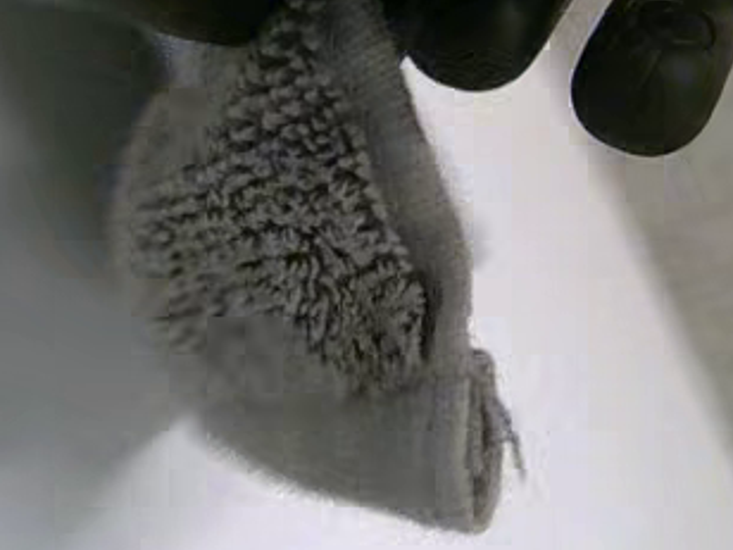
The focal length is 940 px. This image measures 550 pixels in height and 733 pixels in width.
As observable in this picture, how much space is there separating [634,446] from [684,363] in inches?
4.49

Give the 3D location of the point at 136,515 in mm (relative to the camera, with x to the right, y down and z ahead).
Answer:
(-80, 83, 338)

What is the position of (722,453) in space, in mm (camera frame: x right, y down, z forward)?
(247, 122, 673)

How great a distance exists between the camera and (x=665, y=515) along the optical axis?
58.4cm

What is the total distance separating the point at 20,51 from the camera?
335 mm

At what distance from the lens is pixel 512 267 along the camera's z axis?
1.811ft

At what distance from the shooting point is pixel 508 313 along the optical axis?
533 mm

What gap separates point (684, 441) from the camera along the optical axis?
0.635 meters

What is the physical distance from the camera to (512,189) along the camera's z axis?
22.79 inches

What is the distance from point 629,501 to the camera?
561 mm

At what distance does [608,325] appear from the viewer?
611 mm

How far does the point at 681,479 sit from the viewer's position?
614 mm

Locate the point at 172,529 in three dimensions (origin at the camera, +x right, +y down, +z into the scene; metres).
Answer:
(-0.069, 0.090, 0.346)

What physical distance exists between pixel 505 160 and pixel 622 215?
13.5 cm
